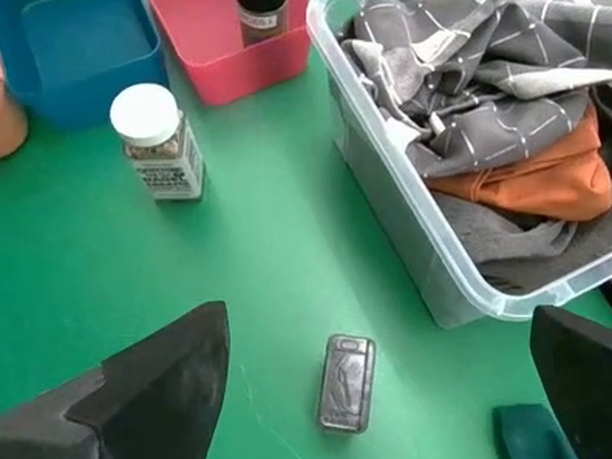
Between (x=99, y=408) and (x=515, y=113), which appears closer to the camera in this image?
(x=99, y=408)

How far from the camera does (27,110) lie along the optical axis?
0.491m

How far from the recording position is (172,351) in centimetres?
7.9

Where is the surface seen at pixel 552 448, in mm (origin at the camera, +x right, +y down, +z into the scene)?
(175, 156, 341)

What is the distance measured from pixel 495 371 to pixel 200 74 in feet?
1.146

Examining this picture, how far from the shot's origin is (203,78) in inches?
17.44

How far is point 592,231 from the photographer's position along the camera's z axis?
314mm

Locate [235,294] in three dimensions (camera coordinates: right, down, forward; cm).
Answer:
(-5.7, 5.4, 41.8)

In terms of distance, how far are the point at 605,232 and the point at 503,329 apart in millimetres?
126

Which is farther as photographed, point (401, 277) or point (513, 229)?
point (401, 277)

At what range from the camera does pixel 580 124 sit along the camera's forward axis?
1.006ft

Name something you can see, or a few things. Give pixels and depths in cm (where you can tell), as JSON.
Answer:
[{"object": "dark grey tin", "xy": [346, 382], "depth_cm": 30.8}, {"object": "clear bin", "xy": [515, 127]}]

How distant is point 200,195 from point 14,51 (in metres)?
0.214

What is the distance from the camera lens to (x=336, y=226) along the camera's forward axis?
17.37 inches

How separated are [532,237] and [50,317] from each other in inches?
14.42

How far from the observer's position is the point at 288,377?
1.281 feet

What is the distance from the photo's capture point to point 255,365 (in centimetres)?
39.4

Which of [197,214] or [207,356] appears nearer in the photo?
[207,356]
